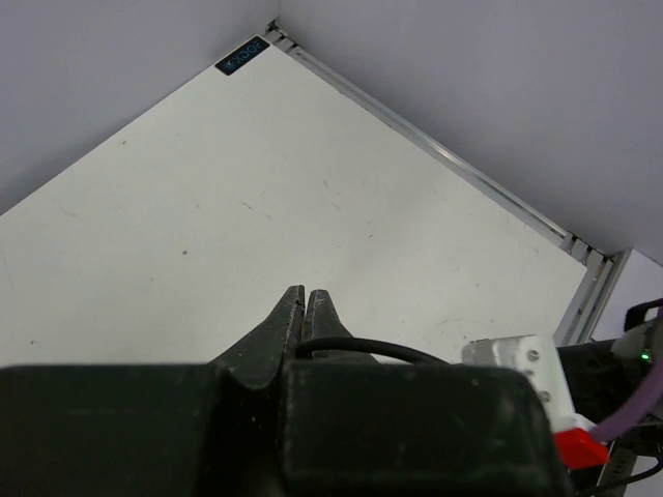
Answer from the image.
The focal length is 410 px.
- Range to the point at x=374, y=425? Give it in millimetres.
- About 31 millimetres
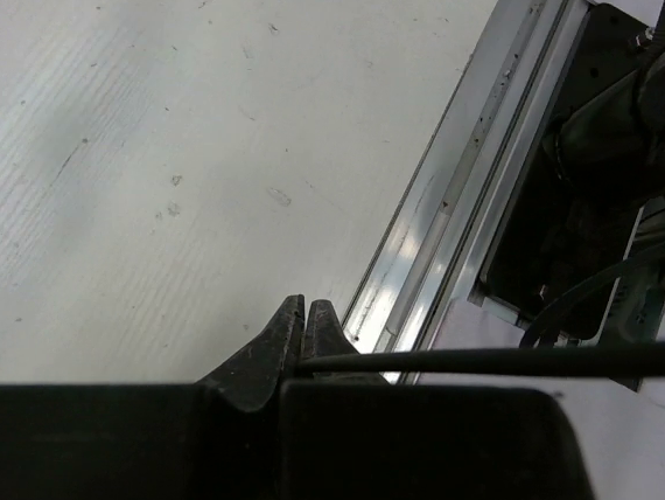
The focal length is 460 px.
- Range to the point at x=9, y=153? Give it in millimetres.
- About 215 millimetres
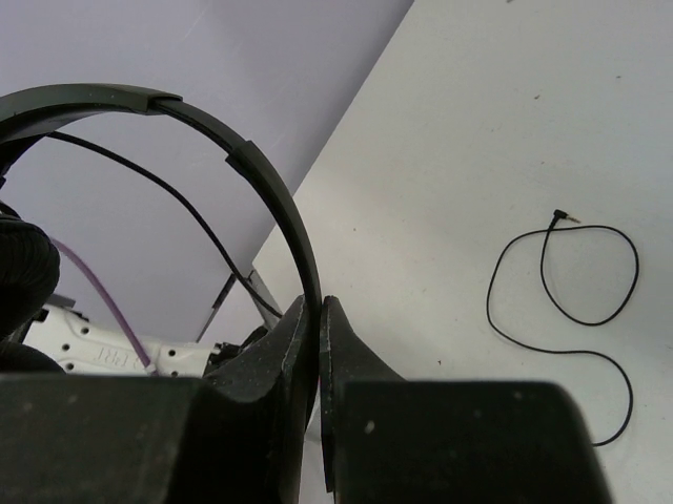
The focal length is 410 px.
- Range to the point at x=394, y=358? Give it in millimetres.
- About 545 millimetres
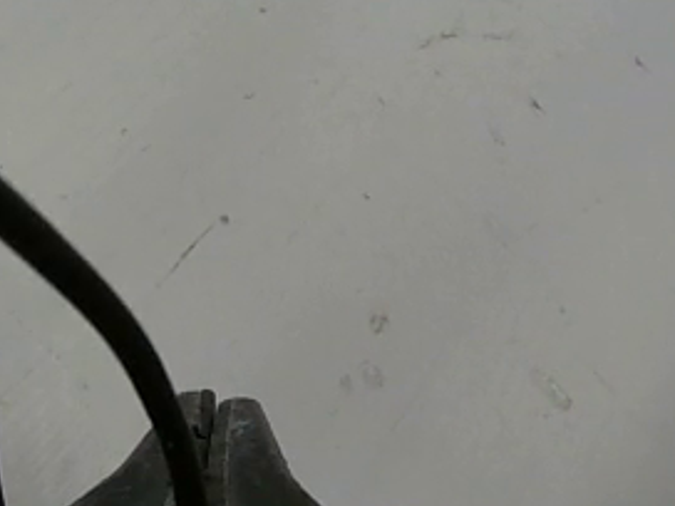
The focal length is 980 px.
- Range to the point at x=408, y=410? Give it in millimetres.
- About 248 millimetres
